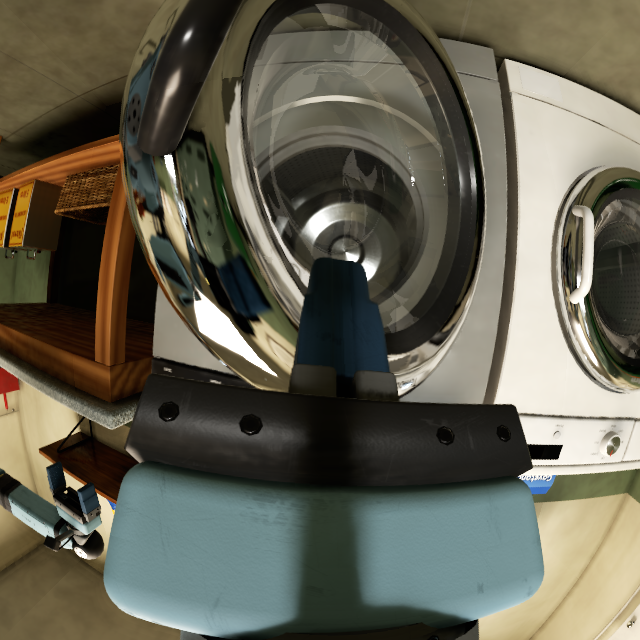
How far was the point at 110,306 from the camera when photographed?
1.723 ft

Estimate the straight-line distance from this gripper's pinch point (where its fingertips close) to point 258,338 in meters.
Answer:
0.045

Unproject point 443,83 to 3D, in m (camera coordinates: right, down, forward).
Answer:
(0.149, -0.286, 0.287)

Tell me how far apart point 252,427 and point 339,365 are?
31mm

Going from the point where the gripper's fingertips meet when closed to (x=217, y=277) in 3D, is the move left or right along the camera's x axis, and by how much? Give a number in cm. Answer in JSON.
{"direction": "left", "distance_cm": 4.9}

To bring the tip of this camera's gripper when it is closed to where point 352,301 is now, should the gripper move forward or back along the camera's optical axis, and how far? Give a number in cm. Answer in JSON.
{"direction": "back", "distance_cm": 3.0}

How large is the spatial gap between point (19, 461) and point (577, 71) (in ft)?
11.279

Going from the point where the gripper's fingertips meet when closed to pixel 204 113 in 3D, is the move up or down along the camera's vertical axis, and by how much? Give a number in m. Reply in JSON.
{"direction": "up", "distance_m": 0.077}

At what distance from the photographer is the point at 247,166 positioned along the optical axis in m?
0.136

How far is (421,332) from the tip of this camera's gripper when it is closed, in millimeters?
194

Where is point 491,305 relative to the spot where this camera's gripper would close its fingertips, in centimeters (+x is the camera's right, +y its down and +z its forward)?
(26.2, -1.2, 31.1)

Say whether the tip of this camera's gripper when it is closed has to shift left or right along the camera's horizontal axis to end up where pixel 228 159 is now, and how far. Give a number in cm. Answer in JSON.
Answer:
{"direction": "left", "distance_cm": 4.5}

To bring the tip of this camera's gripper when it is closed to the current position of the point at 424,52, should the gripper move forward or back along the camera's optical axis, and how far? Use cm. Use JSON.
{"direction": "forward", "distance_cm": 12.2}

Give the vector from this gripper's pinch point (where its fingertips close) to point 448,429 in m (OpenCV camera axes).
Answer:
(0.025, 0.036, -0.065)

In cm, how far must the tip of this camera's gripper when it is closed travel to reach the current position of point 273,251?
4.3

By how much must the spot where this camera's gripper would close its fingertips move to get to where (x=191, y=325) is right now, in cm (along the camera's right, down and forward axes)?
(-6.8, 1.3, 1.7)

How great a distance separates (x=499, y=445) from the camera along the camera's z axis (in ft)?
0.211

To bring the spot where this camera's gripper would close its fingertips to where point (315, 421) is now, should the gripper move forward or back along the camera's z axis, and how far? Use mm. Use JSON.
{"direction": "back", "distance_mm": 67}

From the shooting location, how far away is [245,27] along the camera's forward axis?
0.364ft

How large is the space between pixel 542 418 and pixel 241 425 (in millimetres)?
585
